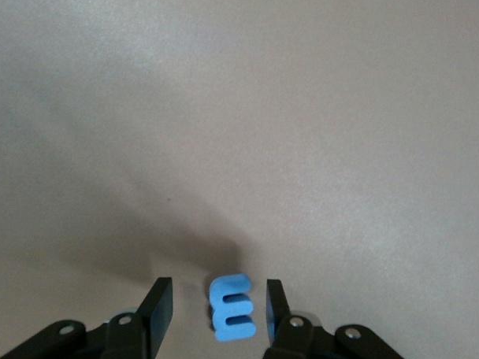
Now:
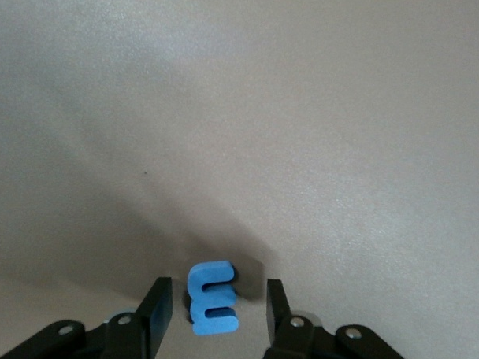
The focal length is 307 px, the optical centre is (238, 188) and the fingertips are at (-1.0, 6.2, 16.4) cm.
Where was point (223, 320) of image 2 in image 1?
[242, 326]
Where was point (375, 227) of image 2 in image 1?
[373, 238]
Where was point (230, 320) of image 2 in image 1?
[248, 327]
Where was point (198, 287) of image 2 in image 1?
[219, 298]
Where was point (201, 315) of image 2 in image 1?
[222, 323]
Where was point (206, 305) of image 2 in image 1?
[226, 314]
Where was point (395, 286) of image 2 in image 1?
[394, 290]
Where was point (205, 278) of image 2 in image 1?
[225, 290]
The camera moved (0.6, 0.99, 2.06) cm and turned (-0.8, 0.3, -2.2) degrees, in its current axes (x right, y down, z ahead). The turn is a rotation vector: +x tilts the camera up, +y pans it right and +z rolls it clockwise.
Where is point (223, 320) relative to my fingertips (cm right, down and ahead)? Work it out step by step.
Match in image 1: (242, 326)
Lens distortion: small
With the camera's turn undone = (242, 326) rotated by (0.8, -0.3, 2.2) degrees = (235, 321)
Disparity in x = 235 − 223 = 12 px
Pixels from centre = 235 − 238 = -3 px
Depth = (focal length × move right − pixels from centre × move ahead) / disparity = (307 × 0.6 − (-3) × 2.06) / 12 = (184.2 − (-6.18)) / 12 = 190.38 / 12 = 15.9 cm
Right of the camera = (x − centre x) × depth / focal length = (223 − 238) × 15.9 / 307 = -0.8 cm
Down from the camera = (y − centre y) × depth / focal length = (320 − 188) × 15.9 / 307 = 6.8 cm
Offset = (right, down, depth) − fingertips = (-0.8, 6.8, 15.9) − (-1.0, 6.2, 16.4) = (0.2, 0.6, -0.5) cm
Between the fingers? yes
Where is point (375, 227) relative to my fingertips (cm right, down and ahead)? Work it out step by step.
Match in image 1: (373, 238)
Lens distortion: small
With the camera's turn undone = (373, 238) rotated by (0.8, -0.3, 2.2) degrees = (369, 239)
Disparity in y = 239 − 227 = 12 px
Pixels from centre = 239 − 188 = 51 px
Depth = (focal length × move down − pixels from centre × move ahead) / disparity = (307 × 0.99 − 51 × 2.06) / 12 = (303.93 − 105.06) / 12 = 198.87 / 12 = 16.6 cm
Right of the camera = (x − centre x) × depth / focal length = (375 − 238) × 16.6 / 307 = 7.4 cm
Down from the camera = (y − centre y) × depth / focal length = (227 − 188) × 16.6 / 307 = 2.1 cm
Offset = (right, down, depth) − fingertips = (7.4, 2.1, 16.6) − (-1.0, 6.2, 16.4) = (8.4, -4.1, 0.2) cm
Between the fingers? no
